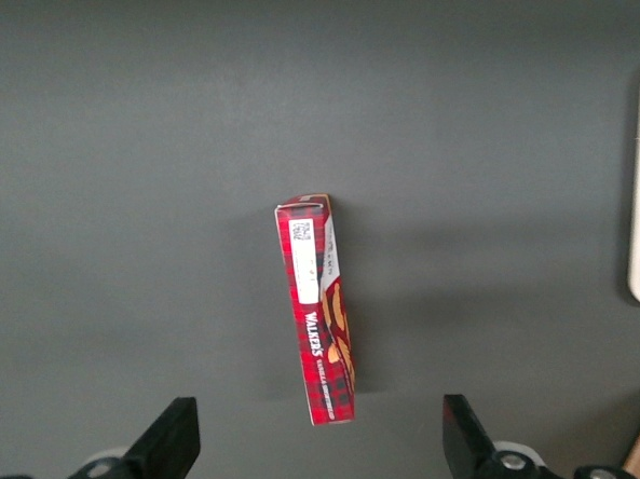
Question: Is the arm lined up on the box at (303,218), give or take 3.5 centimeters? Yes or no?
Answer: No.

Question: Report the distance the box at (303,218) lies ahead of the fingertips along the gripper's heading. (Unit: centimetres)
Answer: About 20.0 centimeters.

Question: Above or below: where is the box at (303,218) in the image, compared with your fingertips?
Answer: Above.

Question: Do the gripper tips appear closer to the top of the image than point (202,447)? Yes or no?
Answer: Yes.

